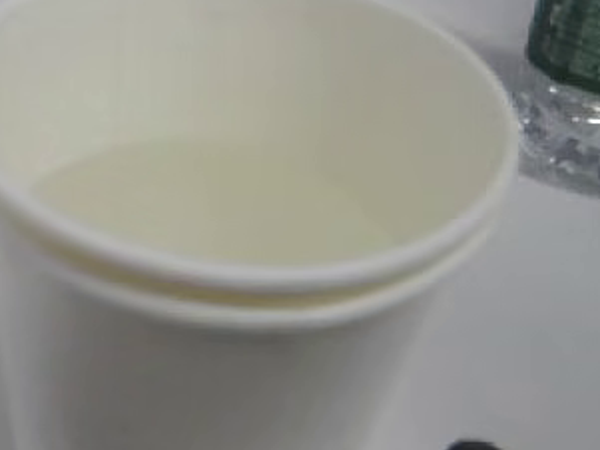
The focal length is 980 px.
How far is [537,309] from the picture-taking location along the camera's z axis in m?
0.211

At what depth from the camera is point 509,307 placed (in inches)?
8.28

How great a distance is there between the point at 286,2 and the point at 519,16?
199 mm

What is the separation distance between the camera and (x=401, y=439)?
0.578ft

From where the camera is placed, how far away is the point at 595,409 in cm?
19.1

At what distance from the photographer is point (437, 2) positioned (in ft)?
1.075

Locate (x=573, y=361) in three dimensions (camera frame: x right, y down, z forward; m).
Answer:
(0.052, 0.026, 0.201)

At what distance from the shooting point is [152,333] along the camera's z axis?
0.108 meters

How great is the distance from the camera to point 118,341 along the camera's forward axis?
0.109 metres

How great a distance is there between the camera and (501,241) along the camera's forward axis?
22.8 centimetres

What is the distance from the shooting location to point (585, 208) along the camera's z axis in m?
0.245

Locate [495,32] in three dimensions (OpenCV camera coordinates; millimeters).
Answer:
(60, -60, 317)

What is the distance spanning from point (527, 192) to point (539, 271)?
0.100 ft

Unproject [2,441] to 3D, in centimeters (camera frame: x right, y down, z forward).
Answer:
(-4.9, 3.6, 15.8)
